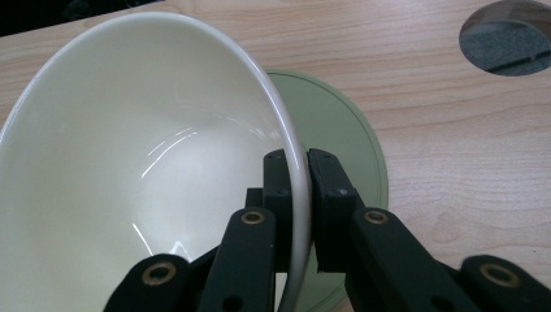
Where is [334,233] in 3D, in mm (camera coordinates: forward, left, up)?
(73, -15, -20)

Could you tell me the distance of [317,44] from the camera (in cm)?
19.2

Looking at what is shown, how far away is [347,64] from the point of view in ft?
0.594

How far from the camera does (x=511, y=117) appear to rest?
144 millimetres

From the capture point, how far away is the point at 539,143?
137 millimetres

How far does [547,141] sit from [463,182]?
0.043 meters

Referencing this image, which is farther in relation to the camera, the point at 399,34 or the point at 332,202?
the point at 399,34

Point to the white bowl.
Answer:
(129, 161)

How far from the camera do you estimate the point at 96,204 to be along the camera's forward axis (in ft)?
0.431

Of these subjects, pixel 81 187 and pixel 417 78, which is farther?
pixel 417 78

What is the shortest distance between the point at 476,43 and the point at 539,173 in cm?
7.9

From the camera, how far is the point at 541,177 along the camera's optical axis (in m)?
0.133

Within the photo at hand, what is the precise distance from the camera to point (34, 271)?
0.108 metres

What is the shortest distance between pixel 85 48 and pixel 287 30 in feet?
0.450

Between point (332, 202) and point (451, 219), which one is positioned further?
point (451, 219)

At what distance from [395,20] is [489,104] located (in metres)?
0.077

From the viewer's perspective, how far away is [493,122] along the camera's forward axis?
5.75 inches

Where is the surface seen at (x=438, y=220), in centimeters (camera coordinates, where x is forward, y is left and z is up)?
(14.1, -8.2, -3.2)
